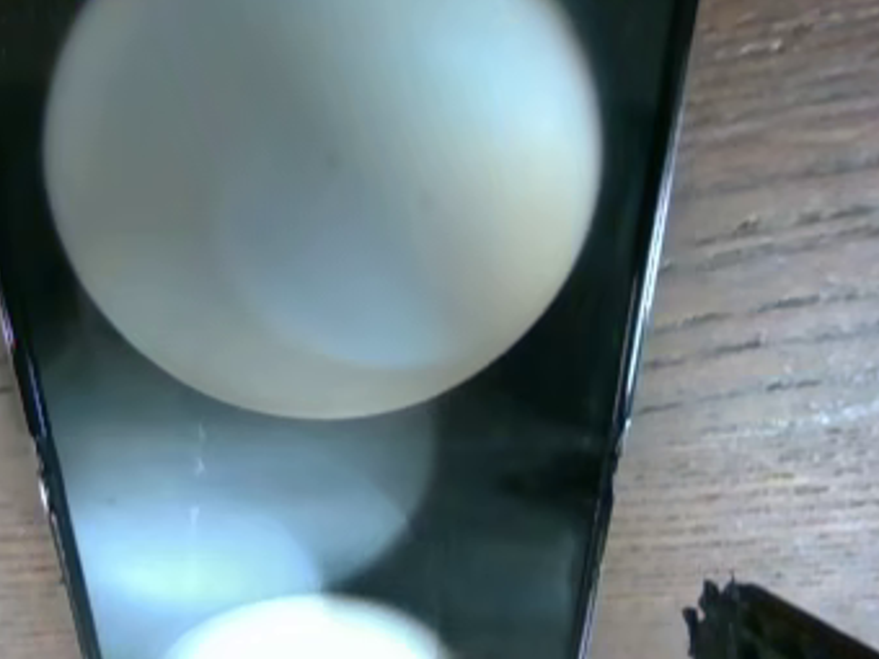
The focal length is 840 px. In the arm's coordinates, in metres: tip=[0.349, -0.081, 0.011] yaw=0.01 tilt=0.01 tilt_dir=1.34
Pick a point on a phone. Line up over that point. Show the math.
Phone: pixel (332, 569)
Going straight down, the gripper lands at: (318, 515)
Gap right in the image ≈ 0.002 m
Gap up in the image ≈ -0.010 m
Image right, in the arm's axes = (cos(yaw), sin(yaw)) = (cos(0.01), sin(0.01)) = (1.000, 0.010)
Image up, in the arm's axes = (-sin(yaw), cos(yaw)) = (-0.010, 1.000)
Move = gap right * image right + gap up * image up = 0.002 * (1.000, 0.010) + (-0.010) * (-0.010, 1.000) = (0.002, -0.010) m
New position = tip + move = (0.349, -0.081) + (0.002, -0.010) = (0.351, -0.091) m
Distance to move = sqrt(0.002^2 + (-0.010)^2) = 0.010 m
Already lined up (within 0.02 m)? 0.010 < 0.02, so yes
